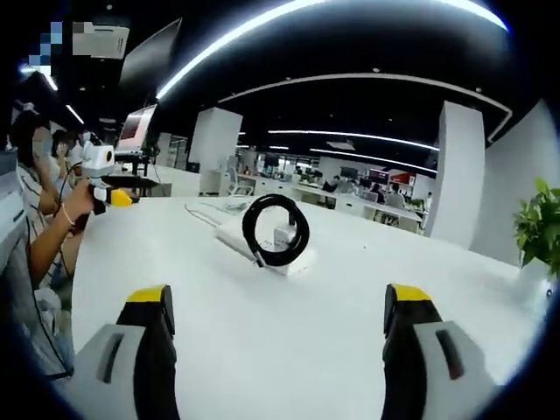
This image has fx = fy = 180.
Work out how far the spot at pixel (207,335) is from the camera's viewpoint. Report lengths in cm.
14.1 cm

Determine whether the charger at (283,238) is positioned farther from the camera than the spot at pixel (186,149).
no

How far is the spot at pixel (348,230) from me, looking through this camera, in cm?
66.7 cm

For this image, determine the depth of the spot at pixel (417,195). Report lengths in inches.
160.7 in

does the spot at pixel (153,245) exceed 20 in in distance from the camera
no

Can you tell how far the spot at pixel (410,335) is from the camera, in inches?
1.9 in

